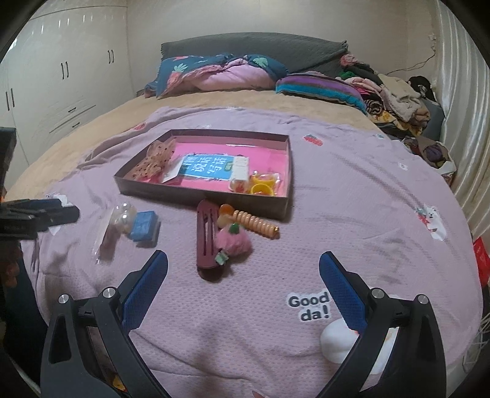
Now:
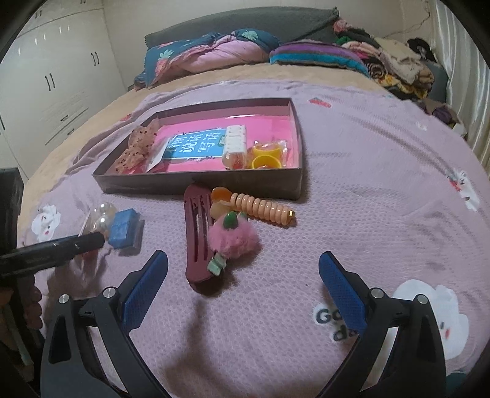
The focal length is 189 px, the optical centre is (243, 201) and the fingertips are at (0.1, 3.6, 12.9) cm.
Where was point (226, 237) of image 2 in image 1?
[230, 239]
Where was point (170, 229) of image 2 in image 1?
[184, 231]
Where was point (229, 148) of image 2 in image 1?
[235, 176]
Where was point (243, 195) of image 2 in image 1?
[242, 212]
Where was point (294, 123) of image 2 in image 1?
[288, 159]
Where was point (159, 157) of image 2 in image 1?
[175, 172]
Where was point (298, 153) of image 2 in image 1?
[287, 185]
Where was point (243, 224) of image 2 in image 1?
[242, 232]
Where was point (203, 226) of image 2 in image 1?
[211, 231]
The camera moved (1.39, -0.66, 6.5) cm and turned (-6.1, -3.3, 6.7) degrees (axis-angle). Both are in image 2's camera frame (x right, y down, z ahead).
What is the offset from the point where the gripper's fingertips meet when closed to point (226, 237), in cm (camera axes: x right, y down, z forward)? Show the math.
Match in image 1: (230, 239)
Lens distortion: small
With the camera's turn undone = (230, 239) rotated by (6.1, 3.3, -6.7) degrees = (244, 219)
Disparity in x = 244 - 226 = 18 px
Pixels from centre = 244 - 243 = 1 px
Depth = (focal length * move right - pixels from centre * move ahead) / disparity = (189 * 1.39 - 1 * 6.5) / 18 = (262.71 - 6.5) / 18 = 256.21 / 18 = 14.2 cm
Right of the camera = (x - centre x) * depth / focal length = (226 - 243) * 14.2 / 189 = -1.3 cm
Down from the camera = (y - centre y) * depth / focal length = (237 - 201) * 14.2 / 189 = 2.7 cm
From the fingertips = (right, down, depth) - fingertips = (-1.3, 2.7, 14.2) - (0.1, 3.6, 12.9) = (-1.4, -0.9, 1.3) cm
Between the fingers? maybe
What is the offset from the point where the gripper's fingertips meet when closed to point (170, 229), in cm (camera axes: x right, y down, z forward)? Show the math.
Match in image 1: (184, 231)
Lens distortion: small
With the camera's turn undone = (184, 231) rotated by (6.1, 3.3, -6.7) degrees = (199, 216)
Disparity in x = 199 - 170 = 29 px
Pixels from centre = 199 - 243 = -44 px
Depth = (focal length * move right - pixels from centre * move ahead) / disparity = (189 * 1.39 - (-44) * 6.5) / 29 = (262.71 - (-286)) / 29 = 548.71 / 29 = 18.9 cm
Right of the camera: about -7.8 cm
Down from the camera: about 3.0 cm
From the fingertips = (right, down, depth) - fingertips = (-7.8, 3.0, 18.9) - (0.1, 3.6, 12.9) = (-7.9, -0.6, 6.0) cm
Between the fingers? no
